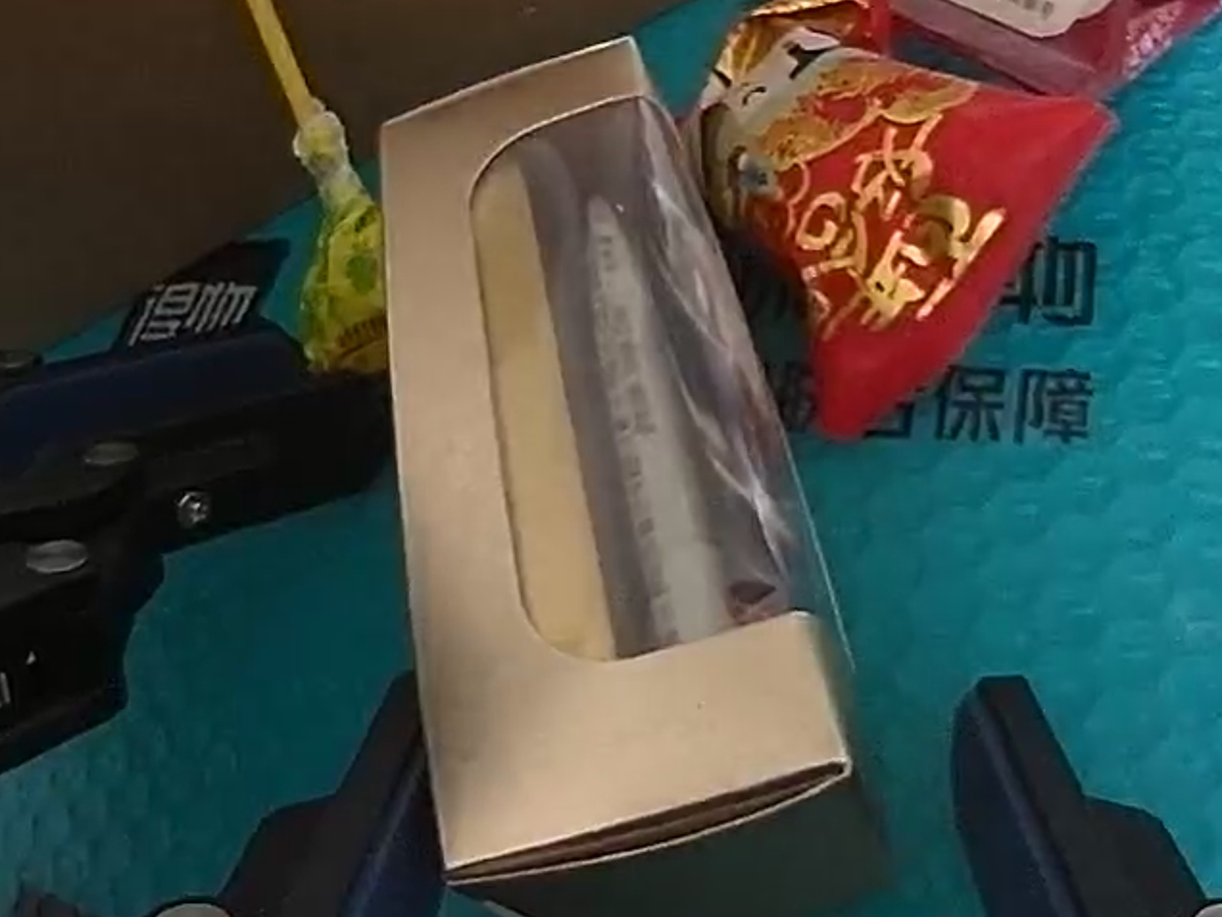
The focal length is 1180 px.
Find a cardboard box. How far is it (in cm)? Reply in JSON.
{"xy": [592, 454], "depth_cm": 11.1}
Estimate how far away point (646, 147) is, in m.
0.13
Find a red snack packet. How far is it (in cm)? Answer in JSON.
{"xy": [902, 195], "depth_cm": 13.5}
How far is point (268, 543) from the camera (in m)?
0.17
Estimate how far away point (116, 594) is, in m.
0.11
